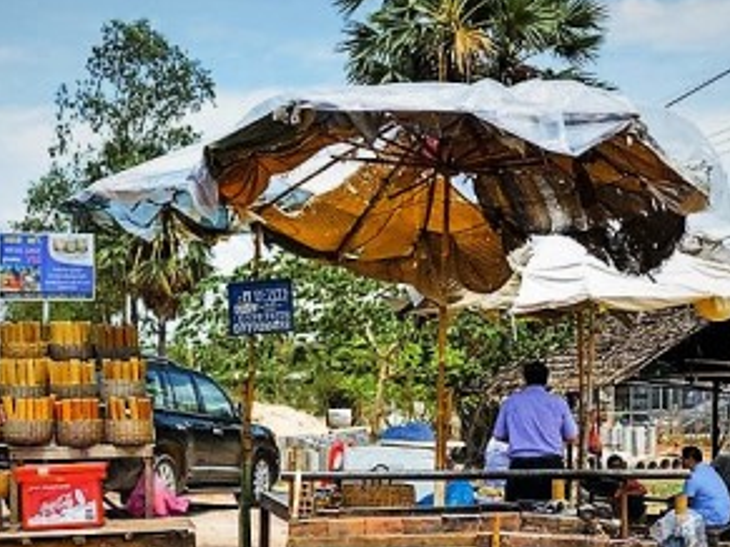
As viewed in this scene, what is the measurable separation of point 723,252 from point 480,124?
517 cm

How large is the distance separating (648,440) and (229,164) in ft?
77.1

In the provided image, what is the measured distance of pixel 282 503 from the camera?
7.43 m

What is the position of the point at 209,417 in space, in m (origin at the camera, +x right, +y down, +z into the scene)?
(-2.10, 1.95, 14.17)

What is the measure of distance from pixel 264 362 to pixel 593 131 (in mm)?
21353

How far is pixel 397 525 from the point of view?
567 cm

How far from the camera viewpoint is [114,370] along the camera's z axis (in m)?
7.67

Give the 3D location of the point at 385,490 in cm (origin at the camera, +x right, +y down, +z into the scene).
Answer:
(15, 163, 783)

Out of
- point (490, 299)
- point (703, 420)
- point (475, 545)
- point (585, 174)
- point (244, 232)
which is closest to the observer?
point (475, 545)

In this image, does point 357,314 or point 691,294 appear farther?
point 357,314

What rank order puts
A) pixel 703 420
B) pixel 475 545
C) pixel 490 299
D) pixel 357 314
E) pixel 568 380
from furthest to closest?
pixel 703 420, pixel 357 314, pixel 568 380, pixel 490 299, pixel 475 545

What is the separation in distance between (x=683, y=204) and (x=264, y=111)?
2860 millimetres

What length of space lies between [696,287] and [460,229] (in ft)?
7.41

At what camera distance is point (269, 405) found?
29.6 metres

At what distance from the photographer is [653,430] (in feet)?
94.7

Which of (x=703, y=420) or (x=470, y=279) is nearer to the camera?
(x=470, y=279)

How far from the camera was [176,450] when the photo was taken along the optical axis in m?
13.6

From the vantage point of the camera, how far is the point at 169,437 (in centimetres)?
1343

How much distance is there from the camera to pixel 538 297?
9.92 m

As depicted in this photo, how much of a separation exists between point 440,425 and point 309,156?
252cm

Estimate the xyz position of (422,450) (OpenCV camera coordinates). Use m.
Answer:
(0.69, 2.12, 12.50)

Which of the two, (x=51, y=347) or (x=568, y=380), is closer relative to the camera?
(x=51, y=347)

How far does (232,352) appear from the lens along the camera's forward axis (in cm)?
2627
